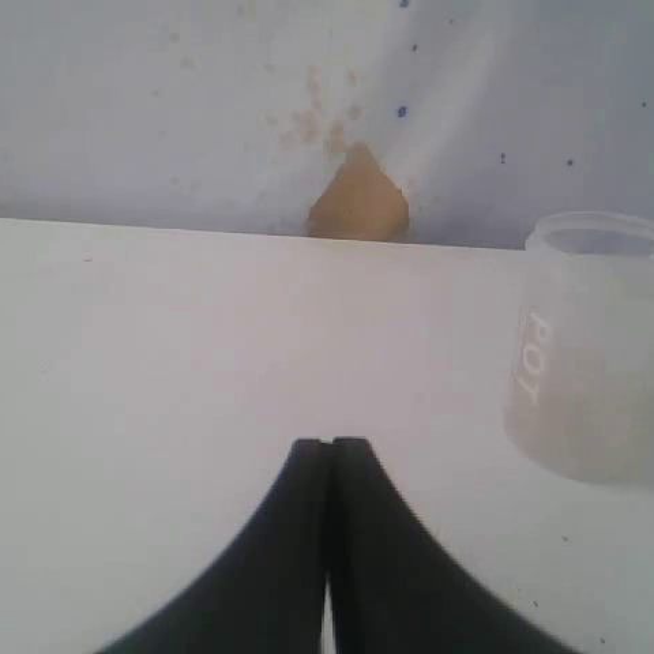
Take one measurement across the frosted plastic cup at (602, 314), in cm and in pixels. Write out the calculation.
True size ≈ 16.0 cm
Edges: (555, 470), (632, 217)
Size in the image = √((632 - 555)² + (470 - 217)²) = 264 px
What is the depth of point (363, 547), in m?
0.081
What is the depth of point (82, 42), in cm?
69.0
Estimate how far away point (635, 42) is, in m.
0.657
